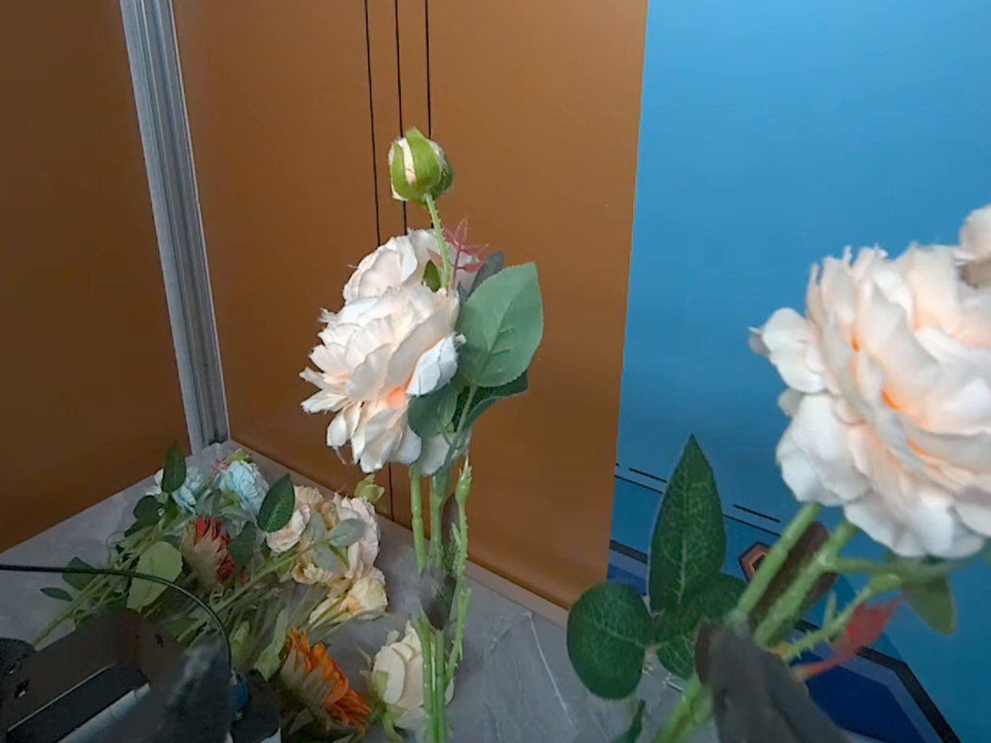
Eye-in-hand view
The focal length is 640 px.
Q: If you push the white-bluish flower located at (933, 379) sideways from its right side, as seen from the camera, does it move away from the gripper or toward the gripper?
A: Toward the gripper.
Q: Which way should the camera pan to push the white-bluish flower located at (933, 379) out of the frame as quickly as possible: right or left?
A: Left.
